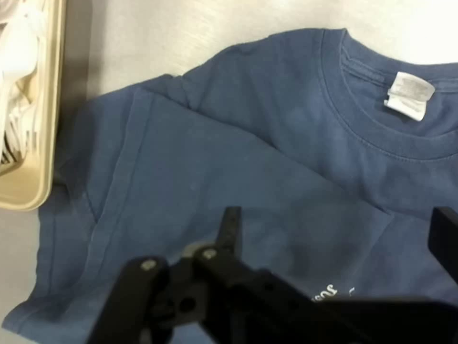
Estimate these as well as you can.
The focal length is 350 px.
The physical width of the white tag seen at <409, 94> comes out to 3 cm.
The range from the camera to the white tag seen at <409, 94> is 29 cm.
